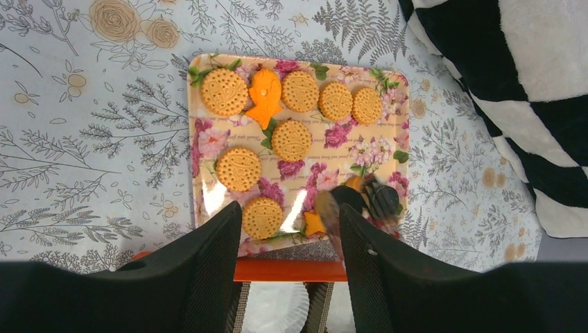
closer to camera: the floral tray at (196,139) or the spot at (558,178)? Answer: The floral tray at (196,139)
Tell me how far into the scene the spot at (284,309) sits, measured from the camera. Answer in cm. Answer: 37 centimetres
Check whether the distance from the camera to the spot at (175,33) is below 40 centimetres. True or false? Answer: True
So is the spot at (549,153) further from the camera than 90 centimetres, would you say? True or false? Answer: False
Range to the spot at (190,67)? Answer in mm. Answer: 287 millimetres
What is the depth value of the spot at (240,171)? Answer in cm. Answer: 32 centimetres
